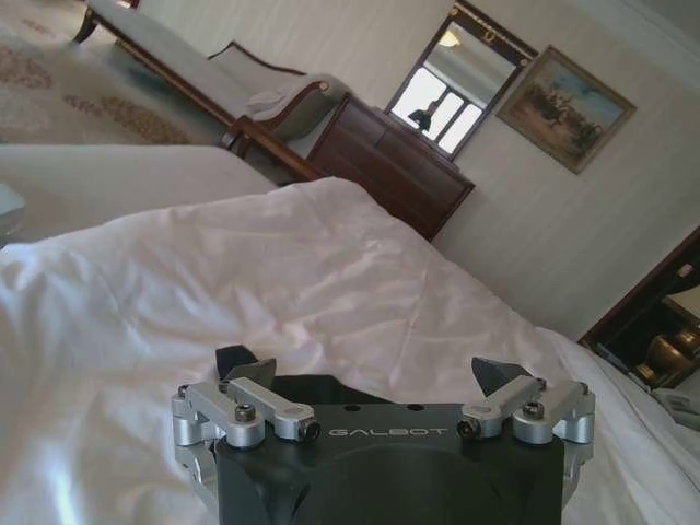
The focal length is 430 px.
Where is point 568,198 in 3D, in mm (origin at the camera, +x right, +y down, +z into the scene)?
(1714, -554, 3411)

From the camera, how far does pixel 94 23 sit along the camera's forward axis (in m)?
3.115

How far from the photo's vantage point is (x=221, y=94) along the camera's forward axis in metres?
3.015

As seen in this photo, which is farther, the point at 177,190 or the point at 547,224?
the point at 547,224

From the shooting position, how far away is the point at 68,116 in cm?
212.6

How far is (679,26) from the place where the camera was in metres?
2.900

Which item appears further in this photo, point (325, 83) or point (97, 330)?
point (325, 83)

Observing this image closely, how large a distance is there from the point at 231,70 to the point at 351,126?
1.210 m

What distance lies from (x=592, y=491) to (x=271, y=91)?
3075mm

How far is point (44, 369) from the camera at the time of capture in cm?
38.4

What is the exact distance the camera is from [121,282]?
1.573ft

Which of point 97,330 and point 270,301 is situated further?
point 270,301

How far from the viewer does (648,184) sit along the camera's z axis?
10.740ft

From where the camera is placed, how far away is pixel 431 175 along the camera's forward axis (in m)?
3.139

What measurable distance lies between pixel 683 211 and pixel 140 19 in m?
4.431

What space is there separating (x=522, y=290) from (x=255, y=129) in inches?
107.55

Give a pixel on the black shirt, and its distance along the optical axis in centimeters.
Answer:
(316, 385), 55.2 centimeters

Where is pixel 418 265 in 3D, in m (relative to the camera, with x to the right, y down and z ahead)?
(0.204, -0.009, 1.335)
